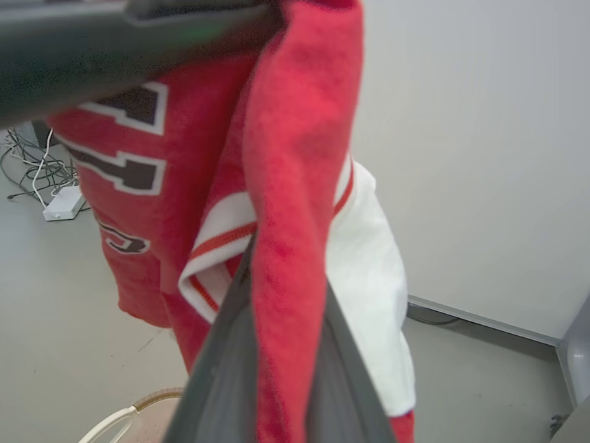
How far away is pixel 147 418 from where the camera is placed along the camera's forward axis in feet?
1.388

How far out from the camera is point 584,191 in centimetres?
51.4

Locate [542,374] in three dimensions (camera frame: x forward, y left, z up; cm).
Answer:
(66.2, -49.0, -30.3)

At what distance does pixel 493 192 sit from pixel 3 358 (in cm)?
97.4

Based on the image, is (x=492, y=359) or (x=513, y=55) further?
(x=492, y=359)

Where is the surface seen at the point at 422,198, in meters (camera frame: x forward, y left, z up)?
(0.623, -0.233, 0.042)

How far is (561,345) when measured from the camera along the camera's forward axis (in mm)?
635

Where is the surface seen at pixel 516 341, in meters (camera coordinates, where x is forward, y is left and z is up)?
(0.732, -0.482, -0.261)

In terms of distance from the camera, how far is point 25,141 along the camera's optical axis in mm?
1542

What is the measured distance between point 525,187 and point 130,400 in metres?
0.760

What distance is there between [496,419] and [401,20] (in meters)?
0.684

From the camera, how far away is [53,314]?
0.734 meters

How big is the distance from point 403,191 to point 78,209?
1.057 meters

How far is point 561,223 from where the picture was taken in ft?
1.795

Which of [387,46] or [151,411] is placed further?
[387,46]

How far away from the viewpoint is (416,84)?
540 millimetres

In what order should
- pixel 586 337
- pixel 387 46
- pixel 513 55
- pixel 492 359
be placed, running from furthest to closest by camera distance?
pixel 492 359, pixel 586 337, pixel 387 46, pixel 513 55

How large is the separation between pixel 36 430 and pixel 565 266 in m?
0.933

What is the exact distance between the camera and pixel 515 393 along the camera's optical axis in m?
0.628

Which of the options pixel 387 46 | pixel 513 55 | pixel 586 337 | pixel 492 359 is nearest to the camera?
pixel 513 55

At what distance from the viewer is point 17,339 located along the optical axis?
67.4 cm

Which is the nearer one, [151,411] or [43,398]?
[151,411]

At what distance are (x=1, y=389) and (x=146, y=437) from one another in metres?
0.379
